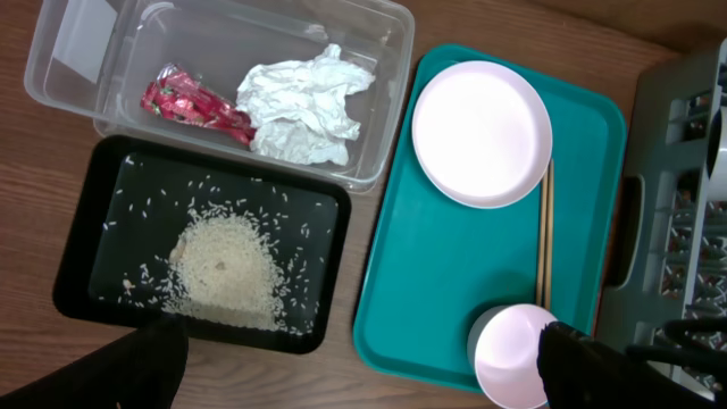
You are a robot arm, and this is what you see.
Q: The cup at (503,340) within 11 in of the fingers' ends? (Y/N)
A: N
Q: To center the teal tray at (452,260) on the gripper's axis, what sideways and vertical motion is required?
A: You'd move 4.4 in to the right and 7.6 in down.
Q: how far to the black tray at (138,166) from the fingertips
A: Estimated at 16.1 in.
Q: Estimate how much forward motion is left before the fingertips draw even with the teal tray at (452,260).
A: Roughly 12.5 in.
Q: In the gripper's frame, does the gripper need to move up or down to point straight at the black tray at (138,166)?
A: The gripper should go down.
